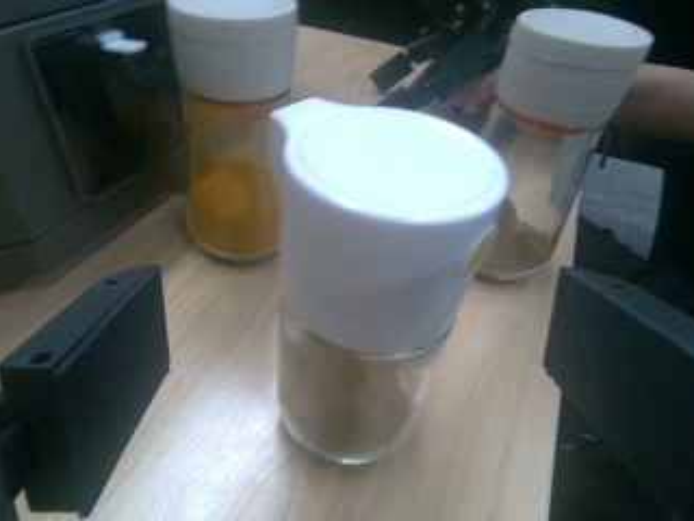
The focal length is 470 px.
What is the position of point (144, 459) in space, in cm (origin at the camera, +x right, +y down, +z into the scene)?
(-9.8, 9.6, 22.0)

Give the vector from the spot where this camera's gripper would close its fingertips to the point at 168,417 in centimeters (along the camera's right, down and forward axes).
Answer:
(-9.5, 7.4, 12.3)

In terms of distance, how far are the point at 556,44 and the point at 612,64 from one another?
0.029 meters

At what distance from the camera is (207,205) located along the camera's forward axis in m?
0.304

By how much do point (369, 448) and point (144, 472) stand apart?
0.107 meters

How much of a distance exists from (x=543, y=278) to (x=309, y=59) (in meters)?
0.430

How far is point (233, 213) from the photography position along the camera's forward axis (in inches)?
11.89

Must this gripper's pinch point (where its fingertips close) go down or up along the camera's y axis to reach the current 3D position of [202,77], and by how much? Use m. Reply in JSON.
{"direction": "up", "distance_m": 0.108}

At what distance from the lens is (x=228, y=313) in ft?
0.969

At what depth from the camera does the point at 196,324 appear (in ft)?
0.937

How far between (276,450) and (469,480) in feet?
0.315

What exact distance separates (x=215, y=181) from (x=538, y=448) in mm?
238

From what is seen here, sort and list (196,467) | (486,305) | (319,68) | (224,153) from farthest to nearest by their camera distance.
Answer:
(319,68)
(486,305)
(224,153)
(196,467)

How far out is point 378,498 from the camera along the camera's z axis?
0.222 meters

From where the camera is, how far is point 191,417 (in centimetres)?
23.9

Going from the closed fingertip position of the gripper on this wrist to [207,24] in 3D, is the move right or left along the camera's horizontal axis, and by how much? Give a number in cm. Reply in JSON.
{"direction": "left", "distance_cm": 7.3}

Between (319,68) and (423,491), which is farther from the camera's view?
(319,68)

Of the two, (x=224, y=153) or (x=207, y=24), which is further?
(x=224, y=153)

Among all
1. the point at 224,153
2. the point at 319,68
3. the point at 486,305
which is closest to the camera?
the point at 224,153

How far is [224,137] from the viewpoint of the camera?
0.273 meters

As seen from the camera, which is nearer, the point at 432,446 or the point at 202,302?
the point at 432,446

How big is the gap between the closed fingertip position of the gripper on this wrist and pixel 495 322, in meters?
0.224

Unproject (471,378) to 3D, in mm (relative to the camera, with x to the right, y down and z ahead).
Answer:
(72, 69, 279)

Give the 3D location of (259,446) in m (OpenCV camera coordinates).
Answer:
(-0.044, 0.093, 0.233)

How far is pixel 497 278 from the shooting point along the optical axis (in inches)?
13.26

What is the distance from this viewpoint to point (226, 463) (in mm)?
225

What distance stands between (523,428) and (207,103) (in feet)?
0.821
